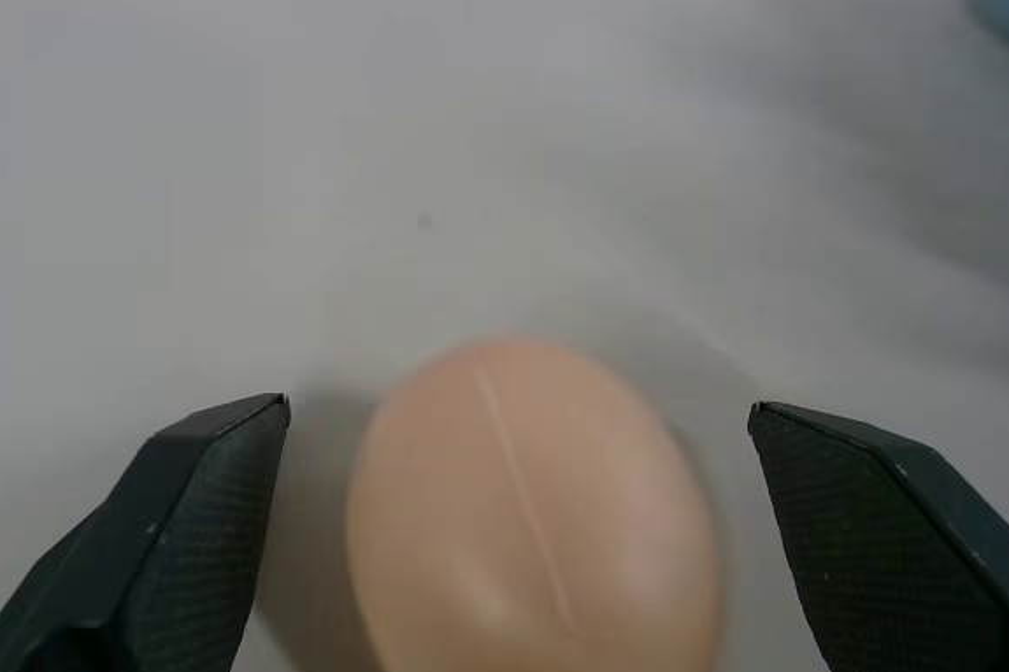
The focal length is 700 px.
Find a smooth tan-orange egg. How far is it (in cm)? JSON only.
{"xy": [534, 560], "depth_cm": 7.4}
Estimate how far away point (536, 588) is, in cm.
7.3
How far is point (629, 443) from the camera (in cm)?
8.8
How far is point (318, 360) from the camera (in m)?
0.108
